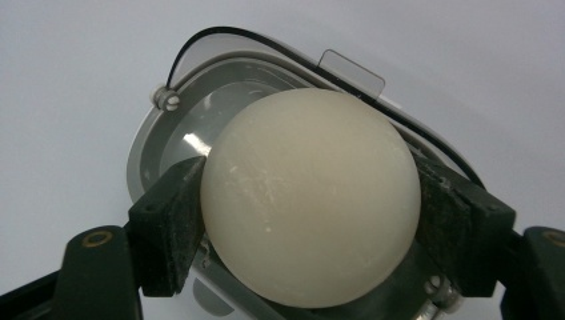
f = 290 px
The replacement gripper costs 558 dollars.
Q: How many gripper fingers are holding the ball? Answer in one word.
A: Two
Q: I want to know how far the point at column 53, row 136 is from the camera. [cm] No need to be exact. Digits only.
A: 19
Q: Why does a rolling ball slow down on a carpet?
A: Friction and the squashing of the carpet fibres take away its energy of motion.
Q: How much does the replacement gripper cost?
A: 558 dollars
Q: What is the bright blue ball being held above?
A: The ball is cream, not blue; it's above a grey container.
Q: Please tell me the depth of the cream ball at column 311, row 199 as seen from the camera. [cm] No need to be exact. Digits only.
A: 8
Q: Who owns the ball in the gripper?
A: The photo doesn't show who owns the ball, so I can't tell.
